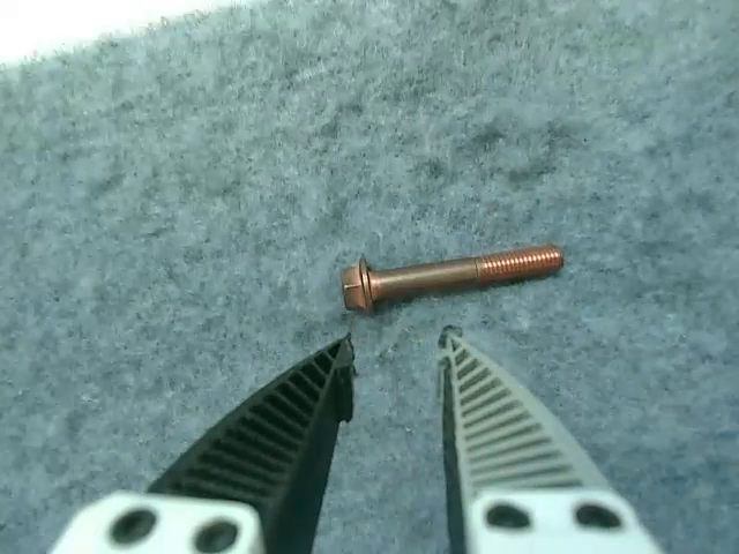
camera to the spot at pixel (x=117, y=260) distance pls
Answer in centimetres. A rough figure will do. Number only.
19
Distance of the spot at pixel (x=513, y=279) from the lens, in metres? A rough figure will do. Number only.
0.18
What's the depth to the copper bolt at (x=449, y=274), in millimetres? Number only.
176
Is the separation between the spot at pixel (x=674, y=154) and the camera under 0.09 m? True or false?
false
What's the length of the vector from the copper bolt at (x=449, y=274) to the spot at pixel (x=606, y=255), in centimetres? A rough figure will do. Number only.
6
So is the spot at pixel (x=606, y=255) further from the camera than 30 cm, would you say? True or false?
false
